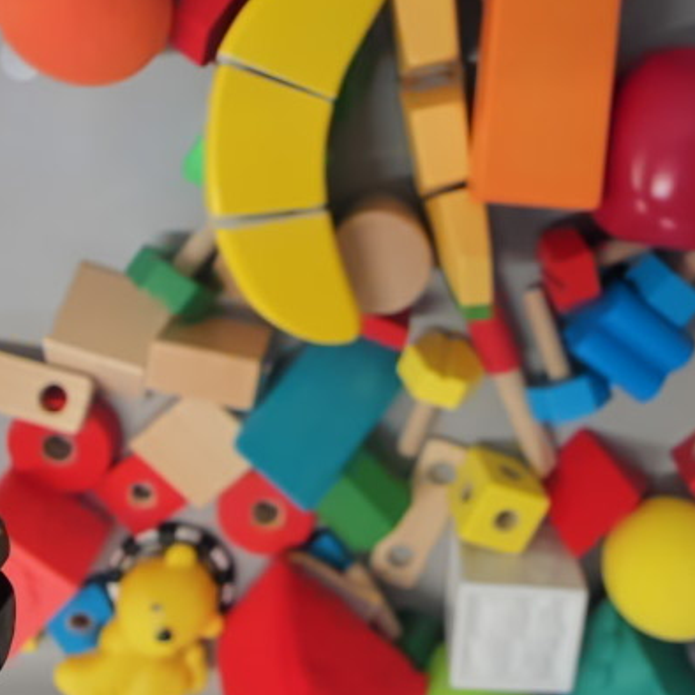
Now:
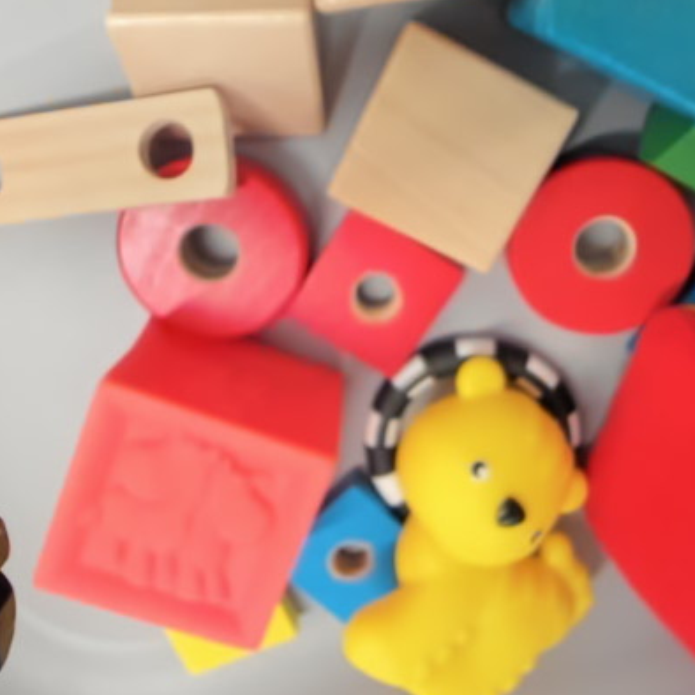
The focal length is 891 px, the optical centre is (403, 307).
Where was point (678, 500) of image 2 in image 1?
[248, 656]
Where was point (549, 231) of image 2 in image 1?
[240, 497]
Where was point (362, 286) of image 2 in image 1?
[136, 487]
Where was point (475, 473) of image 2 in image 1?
[152, 609]
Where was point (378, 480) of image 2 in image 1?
[109, 585]
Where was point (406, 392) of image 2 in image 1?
[141, 546]
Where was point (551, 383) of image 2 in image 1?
[222, 565]
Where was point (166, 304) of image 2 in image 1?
[23, 465]
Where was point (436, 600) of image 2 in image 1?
[113, 664]
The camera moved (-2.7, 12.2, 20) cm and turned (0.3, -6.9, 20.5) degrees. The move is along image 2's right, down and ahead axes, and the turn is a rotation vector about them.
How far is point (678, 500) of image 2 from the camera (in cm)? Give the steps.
In image 1: (248, 656)
Lens distortion: small
Corrected for the turn = (248, 656) rotated by (-0.3, 6.9, -20.5) degrees = (486, 673)
Parallax in x = 486 − 678 = -192 px
Pixels from centre = 486 − 403 = 83 px
Depth = (focal length × move right − pixels from centre × move ahead) / parallax = (891 × (-2.7) − 83 × 20) / (-192) = (-2405.7 − 1660) / (-192) = -4065.7 / (-192) = 21.2 cm
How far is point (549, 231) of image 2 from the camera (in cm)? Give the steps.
In image 1: (240, 497)
Lens distortion: small
Corrected for the turn = (240, 497) rotated by (-0.3, 6.9, -20.5) degrees = (423, 526)
Parallax in y = 526 − 231 = 295 px
Pixels from centre = 526 − 307 = 219 px
Depth = (focal length × move down − pixels from centre × move ahead) / parallax = (891 × 12.2 − 219 × 20) / 295 = (10870.2 − 4380) / 295 = 6490.2 / 295 = 22.0 cm
